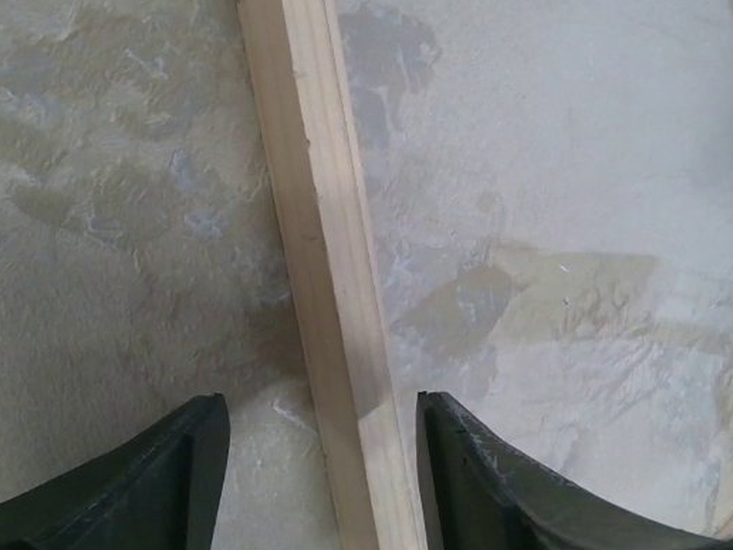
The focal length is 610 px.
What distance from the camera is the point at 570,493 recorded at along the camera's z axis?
85 millimetres

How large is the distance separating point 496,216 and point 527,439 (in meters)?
0.09

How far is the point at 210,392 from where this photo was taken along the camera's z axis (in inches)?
5.91

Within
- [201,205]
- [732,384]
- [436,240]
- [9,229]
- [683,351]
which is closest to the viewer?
[9,229]

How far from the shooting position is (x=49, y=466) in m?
0.13

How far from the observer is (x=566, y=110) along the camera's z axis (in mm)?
230

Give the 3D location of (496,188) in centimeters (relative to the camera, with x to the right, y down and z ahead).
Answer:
(4.4, -2.9, 20.9)

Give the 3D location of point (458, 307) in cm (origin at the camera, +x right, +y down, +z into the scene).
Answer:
(3.0, 1.1, 20.1)

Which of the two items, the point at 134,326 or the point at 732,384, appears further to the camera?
the point at 732,384

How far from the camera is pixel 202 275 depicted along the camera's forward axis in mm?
147

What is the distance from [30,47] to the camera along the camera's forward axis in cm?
12.3

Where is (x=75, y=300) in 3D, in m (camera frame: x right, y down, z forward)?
(-0.063, 0.006, 0.130)

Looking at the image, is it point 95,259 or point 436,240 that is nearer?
point 95,259

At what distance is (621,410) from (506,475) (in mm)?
201

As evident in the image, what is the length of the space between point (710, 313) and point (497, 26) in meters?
0.20

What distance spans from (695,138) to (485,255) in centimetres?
15.4

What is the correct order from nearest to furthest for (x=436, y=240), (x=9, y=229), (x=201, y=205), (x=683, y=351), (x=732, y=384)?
(x=9, y=229)
(x=201, y=205)
(x=436, y=240)
(x=683, y=351)
(x=732, y=384)

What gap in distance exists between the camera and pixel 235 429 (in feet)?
0.51

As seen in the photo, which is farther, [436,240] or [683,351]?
[683,351]

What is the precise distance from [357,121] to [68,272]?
86 mm

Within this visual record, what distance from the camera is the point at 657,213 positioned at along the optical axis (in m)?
0.28

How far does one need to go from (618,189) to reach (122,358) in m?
0.20

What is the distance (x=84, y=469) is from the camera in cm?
9.3
